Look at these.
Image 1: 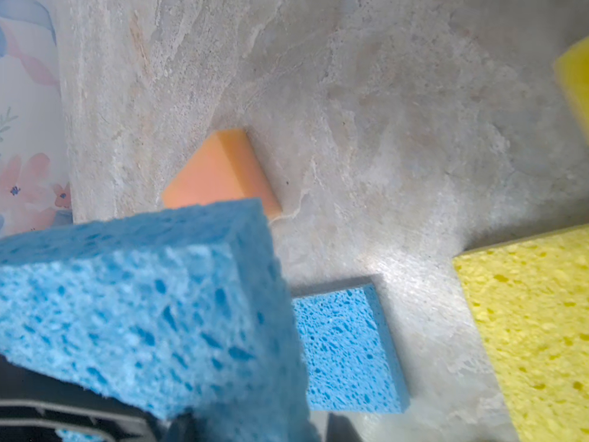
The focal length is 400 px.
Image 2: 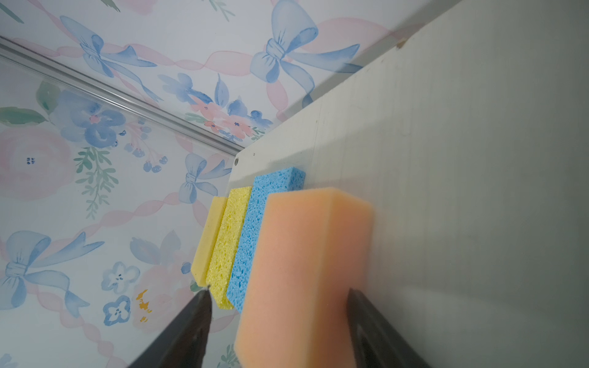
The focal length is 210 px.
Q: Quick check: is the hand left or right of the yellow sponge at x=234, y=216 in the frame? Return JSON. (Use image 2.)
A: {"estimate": "right"}
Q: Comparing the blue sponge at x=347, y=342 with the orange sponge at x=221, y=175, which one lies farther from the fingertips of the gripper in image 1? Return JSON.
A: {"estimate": "orange sponge"}
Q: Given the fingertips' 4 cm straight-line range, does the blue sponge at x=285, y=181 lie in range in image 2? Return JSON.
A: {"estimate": false}
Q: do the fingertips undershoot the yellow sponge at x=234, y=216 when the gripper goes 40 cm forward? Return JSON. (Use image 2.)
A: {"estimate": false}
